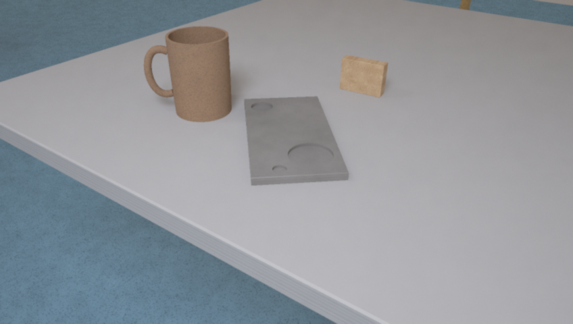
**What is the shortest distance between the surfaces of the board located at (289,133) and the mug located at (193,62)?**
1.8cm

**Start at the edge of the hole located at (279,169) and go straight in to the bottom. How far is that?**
0.3cm

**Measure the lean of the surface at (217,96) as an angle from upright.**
1 deg

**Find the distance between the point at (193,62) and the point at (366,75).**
25.4cm

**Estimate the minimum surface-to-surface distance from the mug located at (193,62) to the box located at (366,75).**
17.0cm

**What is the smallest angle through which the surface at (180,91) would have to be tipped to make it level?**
89 deg

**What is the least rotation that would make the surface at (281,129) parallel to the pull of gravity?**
90 deg

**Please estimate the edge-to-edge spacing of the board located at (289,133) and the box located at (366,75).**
6.1cm

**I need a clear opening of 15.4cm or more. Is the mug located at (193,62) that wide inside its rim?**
No

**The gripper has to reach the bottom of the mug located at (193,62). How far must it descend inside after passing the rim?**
9.7cm

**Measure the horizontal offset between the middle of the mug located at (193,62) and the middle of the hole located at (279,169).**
19.5cm

